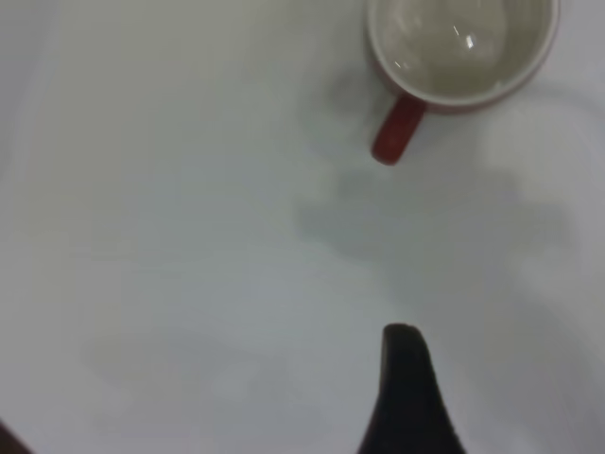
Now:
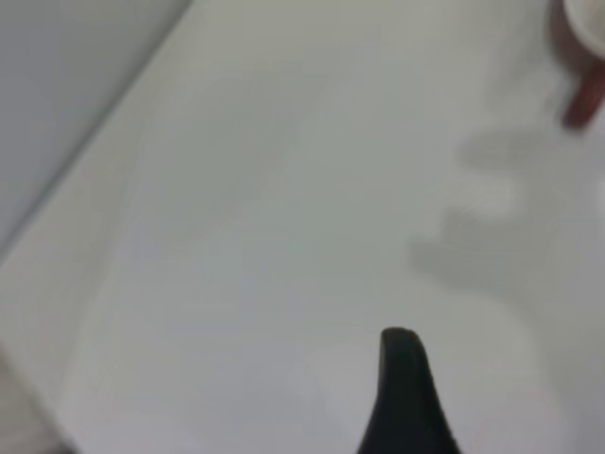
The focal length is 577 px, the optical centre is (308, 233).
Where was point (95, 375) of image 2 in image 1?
[14, 306]
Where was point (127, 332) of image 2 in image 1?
[52, 246]
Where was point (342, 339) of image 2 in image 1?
[354, 225]
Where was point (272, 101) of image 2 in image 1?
out of view
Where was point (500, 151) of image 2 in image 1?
out of view
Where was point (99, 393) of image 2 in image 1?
[22, 330]
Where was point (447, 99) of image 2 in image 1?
out of view
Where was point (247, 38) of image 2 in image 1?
out of view
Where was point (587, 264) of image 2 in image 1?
out of view
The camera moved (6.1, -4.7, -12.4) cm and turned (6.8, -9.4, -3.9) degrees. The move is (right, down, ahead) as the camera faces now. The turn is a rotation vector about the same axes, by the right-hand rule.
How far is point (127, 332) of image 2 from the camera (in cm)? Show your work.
Same point in image 1: (52, 246)
Lens distortion: small
With the camera's turn undone = (52, 246) rotated by (-6.8, 9.4, 3.9) degrees = (154, 299)
Disparity in y = 299 - 332 = -33 px
Pixels from centre = 299 - 233 = 66 px
Depth = (focal length * move down - pixels from centre * move ahead) / disparity = (577 * (-4.7) - 66 * (-12.4)) / (-33) = (-2711.9 - (-818.4)) / (-33) = -1893.5 / (-33) = 57.4 cm
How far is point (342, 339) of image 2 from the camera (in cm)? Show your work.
Same point in image 1: (354, 225)
Lens distortion: small
With the camera's turn undone = (354, 225) rotated by (-6.8, 9.4, 3.9) degrees = (450, 301)
Disparity in x = 450 - 342 = 108 px
Pixels from centre = 450 - 308 = 142 px
Depth = (focal length * move right - pixels from centre * move ahead) / disparity = (577 * 6.1 - 142 * (-12.4)) / 108 = (3519.7 - (-1760.8)) / 108 = 5280.5 / 108 = 48.9 cm
